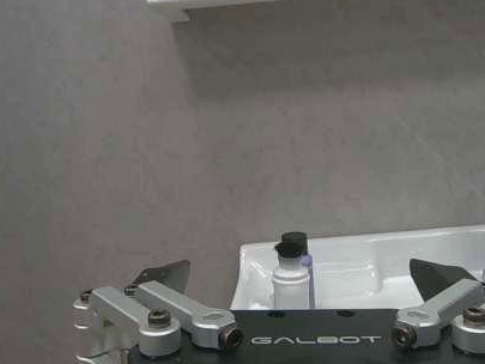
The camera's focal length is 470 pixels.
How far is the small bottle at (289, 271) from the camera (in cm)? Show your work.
True size ≈ 3.9 cm
Edge pixels: (273, 272), (309, 270)
Apparent size = √((309 - 273)² + (272 - 270)²) = 36 px
Depth = focal length × true size / apparent size = 470 × 3.9 / 36 = 50.9 cm
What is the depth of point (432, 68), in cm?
73.6
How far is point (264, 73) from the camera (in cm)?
74.2
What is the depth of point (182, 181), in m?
0.765
